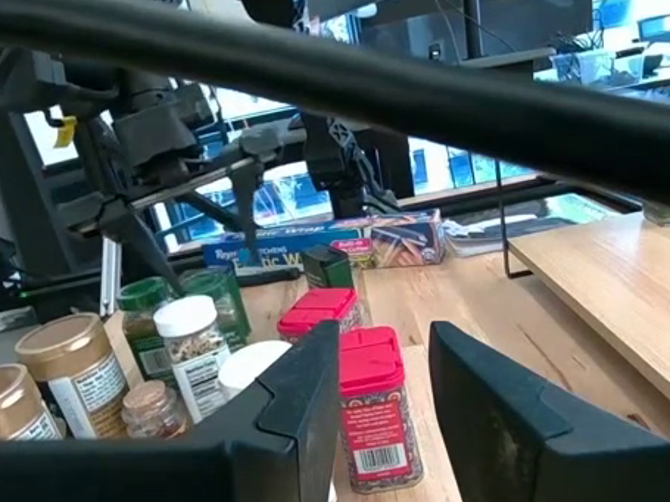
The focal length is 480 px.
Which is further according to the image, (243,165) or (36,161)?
(36,161)

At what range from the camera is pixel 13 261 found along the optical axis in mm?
823

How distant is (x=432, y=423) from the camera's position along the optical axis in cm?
34.0

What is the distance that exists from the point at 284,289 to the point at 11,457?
0.599 m

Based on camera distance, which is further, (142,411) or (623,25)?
(623,25)

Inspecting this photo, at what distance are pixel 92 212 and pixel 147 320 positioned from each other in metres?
0.104

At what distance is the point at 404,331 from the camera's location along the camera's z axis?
1.533 feet

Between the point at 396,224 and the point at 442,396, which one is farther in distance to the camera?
the point at 396,224

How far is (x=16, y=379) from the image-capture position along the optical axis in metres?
0.300

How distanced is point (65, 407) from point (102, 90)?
230 millimetres

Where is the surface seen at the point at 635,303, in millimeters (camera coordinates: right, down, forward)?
(226, 40, 352)

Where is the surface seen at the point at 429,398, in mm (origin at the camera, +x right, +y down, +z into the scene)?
(73, 114, 367)

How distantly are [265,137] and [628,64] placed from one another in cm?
216.9

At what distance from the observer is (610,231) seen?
0.481 metres

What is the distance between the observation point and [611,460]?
0.044 metres

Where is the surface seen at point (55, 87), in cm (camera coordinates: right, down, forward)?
(-18.6, -10.9, 32.0)

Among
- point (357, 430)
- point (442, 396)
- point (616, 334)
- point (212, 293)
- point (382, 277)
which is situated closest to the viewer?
point (442, 396)

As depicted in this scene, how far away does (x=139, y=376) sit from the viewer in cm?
49.5

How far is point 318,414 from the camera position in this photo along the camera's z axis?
72mm

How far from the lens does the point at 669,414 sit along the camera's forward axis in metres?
0.301

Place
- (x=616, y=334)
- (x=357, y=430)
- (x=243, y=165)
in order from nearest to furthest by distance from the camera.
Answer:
(x=357, y=430)
(x=616, y=334)
(x=243, y=165)

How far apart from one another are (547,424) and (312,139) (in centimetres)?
68.4

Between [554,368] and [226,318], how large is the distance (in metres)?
0.291
